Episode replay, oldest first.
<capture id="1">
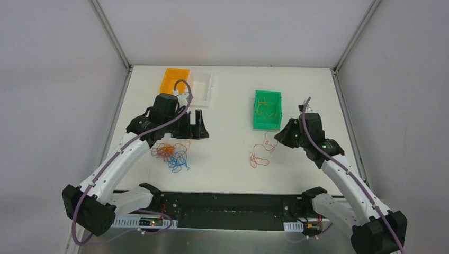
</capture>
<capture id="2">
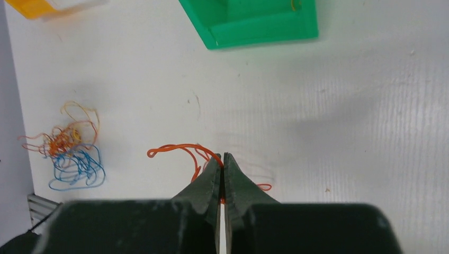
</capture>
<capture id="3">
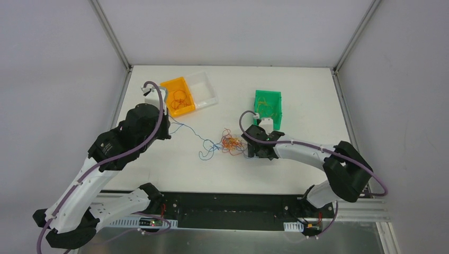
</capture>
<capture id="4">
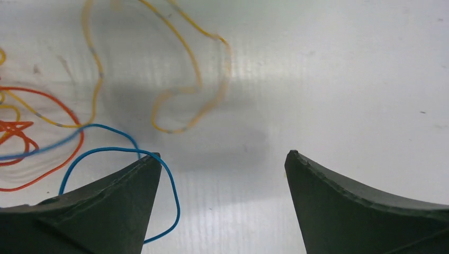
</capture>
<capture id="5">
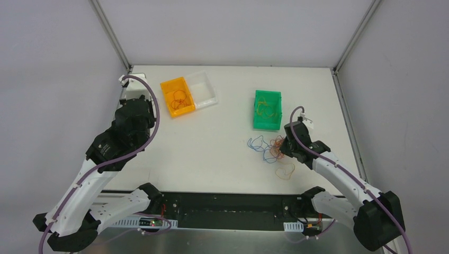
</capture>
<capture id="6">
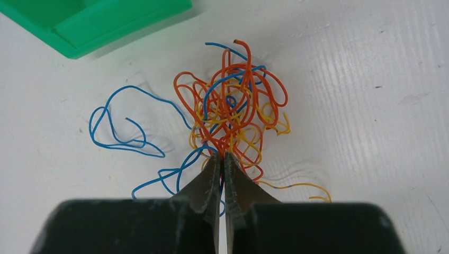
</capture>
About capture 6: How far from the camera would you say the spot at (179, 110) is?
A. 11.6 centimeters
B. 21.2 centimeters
B. 21.2 centimeters
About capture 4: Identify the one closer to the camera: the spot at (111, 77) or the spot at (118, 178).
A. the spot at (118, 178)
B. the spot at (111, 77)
A. the spot at (118, 178)
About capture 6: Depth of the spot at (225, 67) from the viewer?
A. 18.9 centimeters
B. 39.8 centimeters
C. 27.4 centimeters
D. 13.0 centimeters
A. 18.9 centimeters
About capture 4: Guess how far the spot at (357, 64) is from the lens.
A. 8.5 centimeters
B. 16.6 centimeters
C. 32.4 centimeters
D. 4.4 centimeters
B. 16.6 centimeters
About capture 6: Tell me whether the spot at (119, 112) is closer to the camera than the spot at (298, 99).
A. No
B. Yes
A. No
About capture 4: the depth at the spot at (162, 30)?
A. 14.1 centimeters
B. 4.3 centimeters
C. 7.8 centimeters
A. 14.1 centimeters
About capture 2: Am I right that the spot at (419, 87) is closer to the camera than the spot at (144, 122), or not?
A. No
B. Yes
B. Yes
